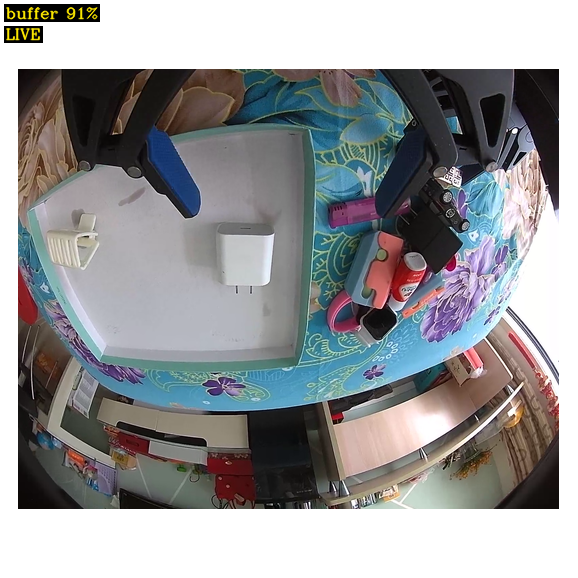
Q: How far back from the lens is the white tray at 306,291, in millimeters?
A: 172
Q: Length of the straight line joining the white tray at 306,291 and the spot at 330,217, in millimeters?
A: 64
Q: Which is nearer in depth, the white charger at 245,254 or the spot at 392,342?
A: white charger at 245,254
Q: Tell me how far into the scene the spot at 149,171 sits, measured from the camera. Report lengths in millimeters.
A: 58
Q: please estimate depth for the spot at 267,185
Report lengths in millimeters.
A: 140
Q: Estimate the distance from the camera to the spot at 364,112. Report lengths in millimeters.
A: 109
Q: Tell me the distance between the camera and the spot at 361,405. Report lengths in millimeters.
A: 1370
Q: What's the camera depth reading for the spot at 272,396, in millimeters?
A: 312
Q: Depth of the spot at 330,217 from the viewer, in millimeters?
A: 158
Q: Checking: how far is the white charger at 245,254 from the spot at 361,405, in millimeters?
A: 1657
